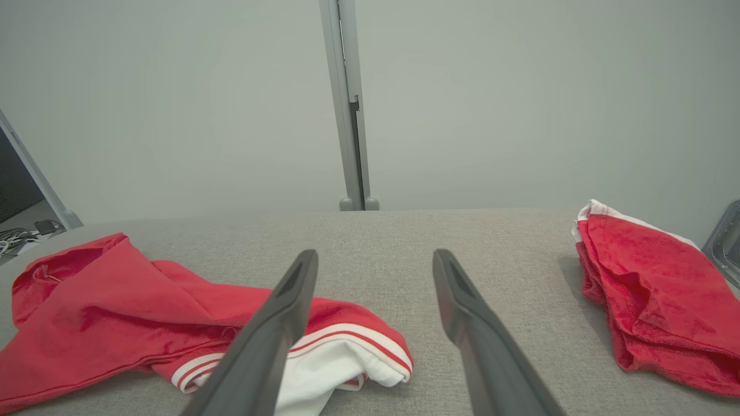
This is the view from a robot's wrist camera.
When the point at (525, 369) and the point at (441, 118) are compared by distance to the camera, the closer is the point at (525, 369).
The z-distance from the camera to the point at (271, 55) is 25.2 inches.
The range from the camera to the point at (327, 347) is 8.0 inches.
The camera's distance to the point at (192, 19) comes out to 24.1 inches.
